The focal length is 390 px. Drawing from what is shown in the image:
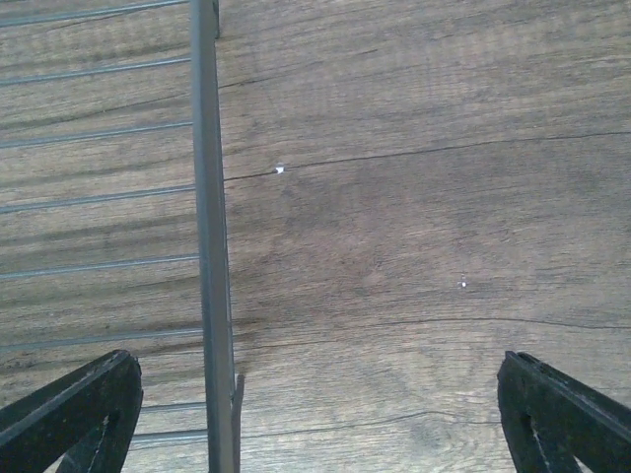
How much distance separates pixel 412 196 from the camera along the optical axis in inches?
7.45

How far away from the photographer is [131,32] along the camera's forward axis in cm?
20.2

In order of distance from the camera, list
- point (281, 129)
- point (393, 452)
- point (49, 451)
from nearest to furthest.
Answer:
point (49, 451), point (393, 452), point (281, 129)

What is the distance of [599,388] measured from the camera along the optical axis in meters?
0.18

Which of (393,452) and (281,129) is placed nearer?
(393,452)

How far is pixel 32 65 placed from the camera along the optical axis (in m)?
0.20

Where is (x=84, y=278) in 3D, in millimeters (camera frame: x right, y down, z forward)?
(-110, 20, 184)

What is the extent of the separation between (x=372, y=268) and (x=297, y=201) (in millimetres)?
49

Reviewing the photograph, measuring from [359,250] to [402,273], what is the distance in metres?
0.02

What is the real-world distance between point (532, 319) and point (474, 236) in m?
0.05

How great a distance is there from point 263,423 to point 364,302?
72 mm

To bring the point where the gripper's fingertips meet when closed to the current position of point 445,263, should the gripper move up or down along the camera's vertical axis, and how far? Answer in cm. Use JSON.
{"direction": "up", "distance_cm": 2.1}

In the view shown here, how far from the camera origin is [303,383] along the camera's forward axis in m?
0.18

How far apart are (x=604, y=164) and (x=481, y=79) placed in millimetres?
75

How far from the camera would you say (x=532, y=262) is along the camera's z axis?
0.606 ft

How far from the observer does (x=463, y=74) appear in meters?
0.20

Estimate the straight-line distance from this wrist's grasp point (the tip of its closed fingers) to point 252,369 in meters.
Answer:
0.09

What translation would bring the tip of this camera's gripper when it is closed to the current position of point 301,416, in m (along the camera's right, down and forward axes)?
(-0.007, 0.048, 0.080)

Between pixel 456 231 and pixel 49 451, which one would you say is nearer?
pixel 49 451

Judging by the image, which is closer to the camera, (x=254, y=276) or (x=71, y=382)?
(x=71, y=382)

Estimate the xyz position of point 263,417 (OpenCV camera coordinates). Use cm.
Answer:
(-2.3, 8.3, 17.5)

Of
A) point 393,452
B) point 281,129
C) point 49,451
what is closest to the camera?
point 49,451

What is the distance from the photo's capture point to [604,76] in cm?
19.8

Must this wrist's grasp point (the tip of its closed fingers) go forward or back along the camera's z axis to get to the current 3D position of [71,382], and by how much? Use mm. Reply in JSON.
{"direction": "back", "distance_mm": 23}

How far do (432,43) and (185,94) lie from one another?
0.431 ft

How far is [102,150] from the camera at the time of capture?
193mm

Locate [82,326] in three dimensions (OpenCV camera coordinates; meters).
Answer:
(-0.110, 0.043, 0.181)
